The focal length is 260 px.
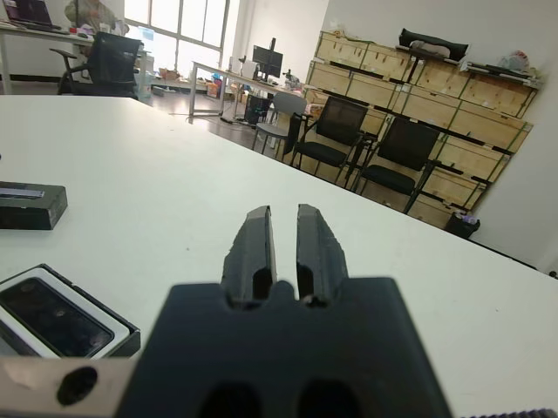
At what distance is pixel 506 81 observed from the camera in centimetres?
209.9

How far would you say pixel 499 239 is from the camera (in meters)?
2.200

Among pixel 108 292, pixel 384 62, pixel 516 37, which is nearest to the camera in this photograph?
pixel 108 292

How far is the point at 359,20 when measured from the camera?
2589mm

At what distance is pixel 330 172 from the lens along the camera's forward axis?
2.810 meters

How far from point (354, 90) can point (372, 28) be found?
0.573 meters

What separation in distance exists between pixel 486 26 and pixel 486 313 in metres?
2.890

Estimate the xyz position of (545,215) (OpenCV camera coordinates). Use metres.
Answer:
(2.028, -0.062, 1.996)

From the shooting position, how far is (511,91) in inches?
82.46

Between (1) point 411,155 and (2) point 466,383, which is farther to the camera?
(1) point 411,155

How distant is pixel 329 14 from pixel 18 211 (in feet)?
11.147

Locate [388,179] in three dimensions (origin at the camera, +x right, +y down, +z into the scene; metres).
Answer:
(0.859, -0.375, 2.220)

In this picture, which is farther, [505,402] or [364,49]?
[364,49]

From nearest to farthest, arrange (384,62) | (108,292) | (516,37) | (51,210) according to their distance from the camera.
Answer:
(108,292) < (51,210) < (516,37) < (384,62)

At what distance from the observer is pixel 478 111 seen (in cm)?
213.5

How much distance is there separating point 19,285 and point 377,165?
2597 mm

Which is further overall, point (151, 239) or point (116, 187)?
point (116, 187)

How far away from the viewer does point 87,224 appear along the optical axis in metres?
0.290

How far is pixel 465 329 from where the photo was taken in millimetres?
307

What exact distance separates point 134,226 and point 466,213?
8.784 feet

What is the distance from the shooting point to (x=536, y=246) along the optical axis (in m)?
2.069

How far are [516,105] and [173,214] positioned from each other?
2849 mm

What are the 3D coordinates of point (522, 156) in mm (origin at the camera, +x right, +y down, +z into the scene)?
(1866, -535, 2026)
